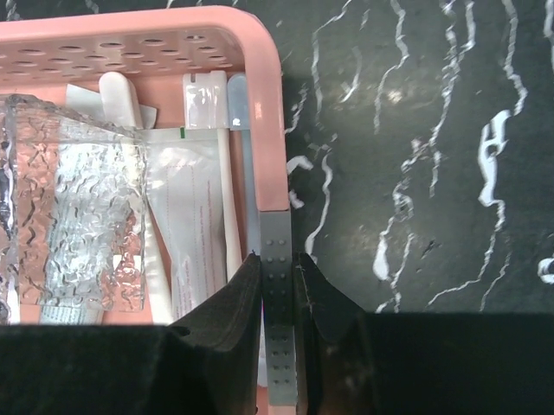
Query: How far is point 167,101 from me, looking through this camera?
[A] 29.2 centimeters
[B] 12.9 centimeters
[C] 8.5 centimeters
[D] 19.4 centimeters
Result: D
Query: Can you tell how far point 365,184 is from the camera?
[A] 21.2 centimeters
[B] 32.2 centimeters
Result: A
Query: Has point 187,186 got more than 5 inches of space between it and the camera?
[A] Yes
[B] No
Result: A
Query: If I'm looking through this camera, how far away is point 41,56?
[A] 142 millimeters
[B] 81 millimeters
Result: A
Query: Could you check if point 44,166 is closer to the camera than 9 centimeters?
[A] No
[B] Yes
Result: A
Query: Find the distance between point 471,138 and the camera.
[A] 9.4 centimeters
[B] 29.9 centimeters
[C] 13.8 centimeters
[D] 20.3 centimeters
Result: D
